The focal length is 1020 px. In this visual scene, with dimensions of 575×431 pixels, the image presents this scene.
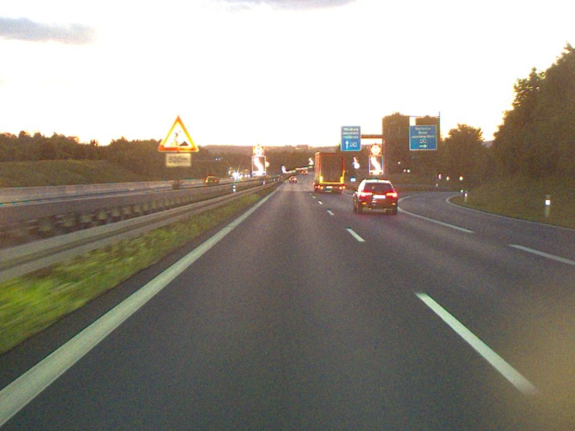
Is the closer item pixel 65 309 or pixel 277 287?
pixel 65 309

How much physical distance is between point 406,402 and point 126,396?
6.34 ft

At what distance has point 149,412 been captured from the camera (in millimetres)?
6650

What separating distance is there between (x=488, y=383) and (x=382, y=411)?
52.9 inches

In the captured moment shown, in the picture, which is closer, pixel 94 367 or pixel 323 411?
pixel 323 411

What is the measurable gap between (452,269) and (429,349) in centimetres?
828

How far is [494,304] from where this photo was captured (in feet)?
41.4

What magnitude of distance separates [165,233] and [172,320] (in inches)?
525

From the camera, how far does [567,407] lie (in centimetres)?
689

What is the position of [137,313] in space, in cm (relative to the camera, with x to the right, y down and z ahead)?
(-169, 104, 1159)

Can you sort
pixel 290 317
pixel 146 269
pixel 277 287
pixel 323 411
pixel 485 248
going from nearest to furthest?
pixel 323 411
pixel 290 317
pixel 277 287
pixel 146 269
pixel 485 248

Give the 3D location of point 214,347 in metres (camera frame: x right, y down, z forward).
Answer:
(-0.65, 1.13, 9.20)

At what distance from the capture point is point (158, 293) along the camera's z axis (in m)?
13.4

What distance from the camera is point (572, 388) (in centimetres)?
755

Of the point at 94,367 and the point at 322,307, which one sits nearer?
the point at 94,367

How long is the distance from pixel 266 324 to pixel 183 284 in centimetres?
424

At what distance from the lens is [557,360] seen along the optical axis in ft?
28.2

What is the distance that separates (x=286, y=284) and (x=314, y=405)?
7554mm

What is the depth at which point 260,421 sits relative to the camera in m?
6.46

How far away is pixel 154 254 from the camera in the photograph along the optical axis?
1939 cm

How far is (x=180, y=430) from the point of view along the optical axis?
619 centimetres

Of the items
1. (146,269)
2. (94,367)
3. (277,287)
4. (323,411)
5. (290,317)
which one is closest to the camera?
(323,411)

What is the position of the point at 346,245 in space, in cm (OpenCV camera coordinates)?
(133, 66, 2322)
